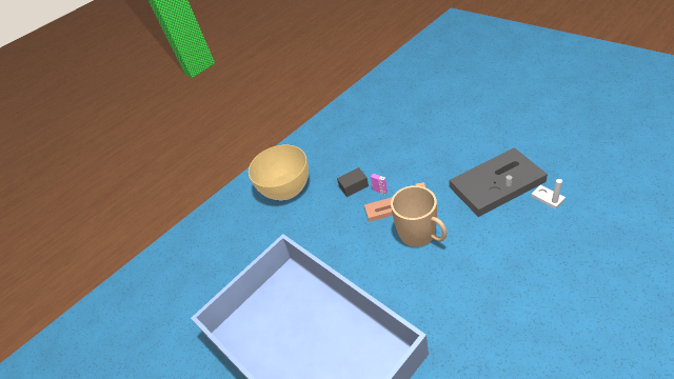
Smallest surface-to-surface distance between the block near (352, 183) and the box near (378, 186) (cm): 1.8 centimeters
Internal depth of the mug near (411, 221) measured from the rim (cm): 10.8 centimeters
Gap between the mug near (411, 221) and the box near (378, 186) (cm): 10.0 centimeters
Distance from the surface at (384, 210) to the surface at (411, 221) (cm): 15.7 centimeters
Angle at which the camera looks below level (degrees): 45°
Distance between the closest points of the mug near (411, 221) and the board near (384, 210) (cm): 2.9 centimeters
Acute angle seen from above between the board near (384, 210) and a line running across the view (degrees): 11°
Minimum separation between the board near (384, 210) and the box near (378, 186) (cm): 2.8 centimeters
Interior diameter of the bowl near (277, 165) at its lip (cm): 15.3 centimeters
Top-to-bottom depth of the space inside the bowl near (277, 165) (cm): 8.3 centimeters
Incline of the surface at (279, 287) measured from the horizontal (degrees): 0°
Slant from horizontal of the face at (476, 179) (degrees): 0°
